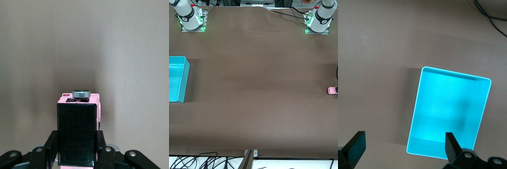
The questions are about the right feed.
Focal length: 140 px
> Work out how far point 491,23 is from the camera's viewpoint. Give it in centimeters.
about 54 centimeters
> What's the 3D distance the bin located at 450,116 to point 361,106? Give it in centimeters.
about 38 centimeters
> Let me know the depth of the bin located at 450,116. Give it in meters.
about 0.59 meters
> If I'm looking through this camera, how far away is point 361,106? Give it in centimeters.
about 55 centimeters
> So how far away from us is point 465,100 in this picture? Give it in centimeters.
about 58 centimeters
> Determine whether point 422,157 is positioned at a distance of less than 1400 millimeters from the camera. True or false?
true
